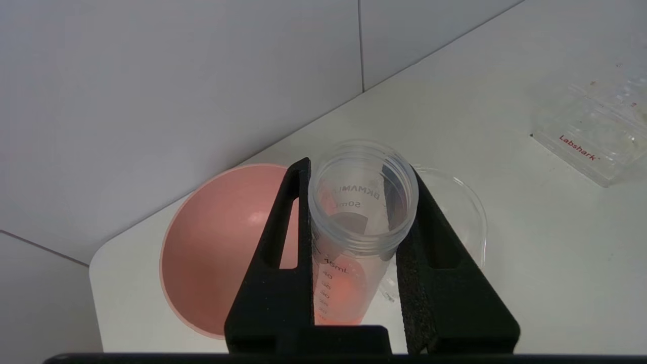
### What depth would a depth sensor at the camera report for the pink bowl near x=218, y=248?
About 31.8 centimetres.

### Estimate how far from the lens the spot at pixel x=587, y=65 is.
About 40.4 centimetres.

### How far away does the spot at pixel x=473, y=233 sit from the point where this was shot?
About 32.0 centimetres.

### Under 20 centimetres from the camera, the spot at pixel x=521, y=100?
No.

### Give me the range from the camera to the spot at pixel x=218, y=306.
About 28.3 centimetres.

